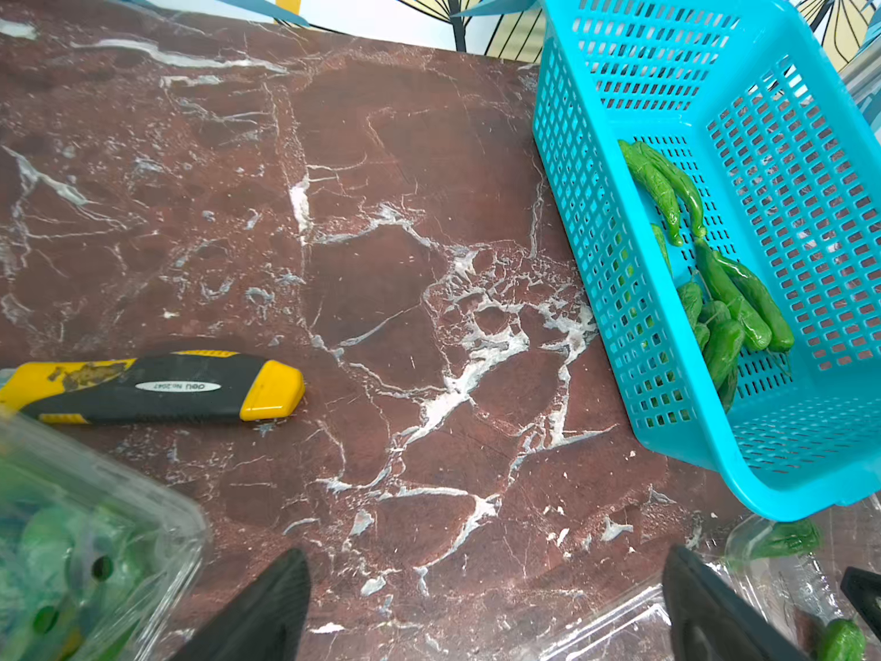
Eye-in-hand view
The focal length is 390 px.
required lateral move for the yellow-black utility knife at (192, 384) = left
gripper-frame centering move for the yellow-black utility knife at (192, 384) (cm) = 15.3 to the left; 2.1 down
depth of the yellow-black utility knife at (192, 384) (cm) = 20.2
